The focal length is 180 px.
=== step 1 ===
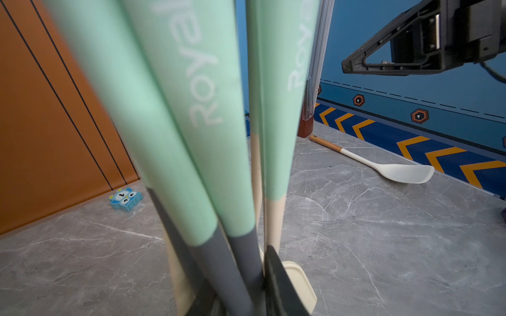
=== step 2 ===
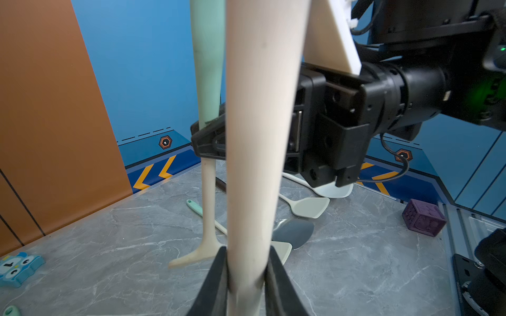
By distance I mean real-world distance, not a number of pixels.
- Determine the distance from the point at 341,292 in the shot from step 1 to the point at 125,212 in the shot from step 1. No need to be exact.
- Around 19 in
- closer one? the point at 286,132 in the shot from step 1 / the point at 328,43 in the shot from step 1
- The point at 286,132 in the shot from step 1
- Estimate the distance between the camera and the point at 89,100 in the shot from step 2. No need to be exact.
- Around 17 in
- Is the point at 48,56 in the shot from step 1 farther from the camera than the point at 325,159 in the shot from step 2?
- Yes
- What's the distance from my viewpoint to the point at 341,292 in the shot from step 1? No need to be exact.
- Around 11 in
